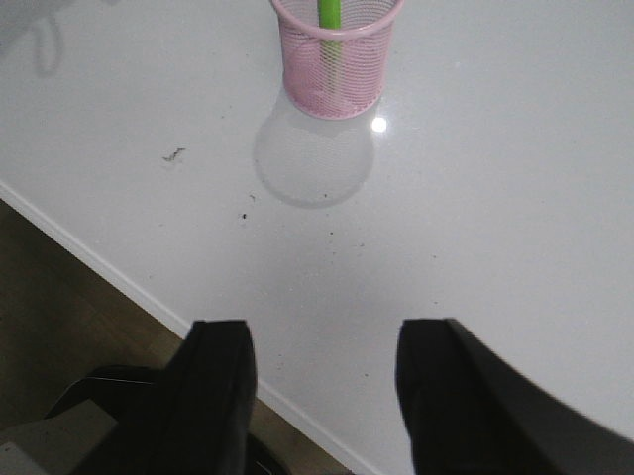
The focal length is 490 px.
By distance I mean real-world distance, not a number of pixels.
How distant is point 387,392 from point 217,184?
0.629 ft

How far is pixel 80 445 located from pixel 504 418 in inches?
32.18

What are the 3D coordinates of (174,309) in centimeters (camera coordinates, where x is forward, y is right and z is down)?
(33.7, -9.6, 5.7)

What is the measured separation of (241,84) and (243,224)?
0.400 feet

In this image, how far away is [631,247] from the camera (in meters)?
0.35

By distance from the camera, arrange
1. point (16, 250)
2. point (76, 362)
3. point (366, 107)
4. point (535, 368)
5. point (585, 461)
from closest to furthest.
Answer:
point (585, 461) → point (535, 368) → point (366, 107) → point (76, 362) → point (16, 250)

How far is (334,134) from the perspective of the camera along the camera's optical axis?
0.38m

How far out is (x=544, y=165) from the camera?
1.222ft

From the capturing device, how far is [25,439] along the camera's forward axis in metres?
0.67

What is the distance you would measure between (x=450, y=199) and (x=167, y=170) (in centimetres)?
21.4

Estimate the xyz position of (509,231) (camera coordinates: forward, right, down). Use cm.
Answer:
(35.5, 14.2, 0.4)

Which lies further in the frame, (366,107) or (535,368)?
(366,107)

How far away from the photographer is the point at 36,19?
423 mm

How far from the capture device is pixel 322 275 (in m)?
0.34

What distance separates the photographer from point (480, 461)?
0.07 meters

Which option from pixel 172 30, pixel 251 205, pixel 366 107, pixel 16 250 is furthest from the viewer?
pixel 16 250

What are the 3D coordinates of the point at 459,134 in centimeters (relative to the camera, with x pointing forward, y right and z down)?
(38.3, 11.4, -7.2)

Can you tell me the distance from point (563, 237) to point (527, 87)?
0.418ft

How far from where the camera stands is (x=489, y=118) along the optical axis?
1.270ft

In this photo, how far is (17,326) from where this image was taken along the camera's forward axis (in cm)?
113.3

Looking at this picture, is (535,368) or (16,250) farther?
(16,250)

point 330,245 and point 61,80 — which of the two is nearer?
point 330,245

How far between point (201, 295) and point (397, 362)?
0.25 meters
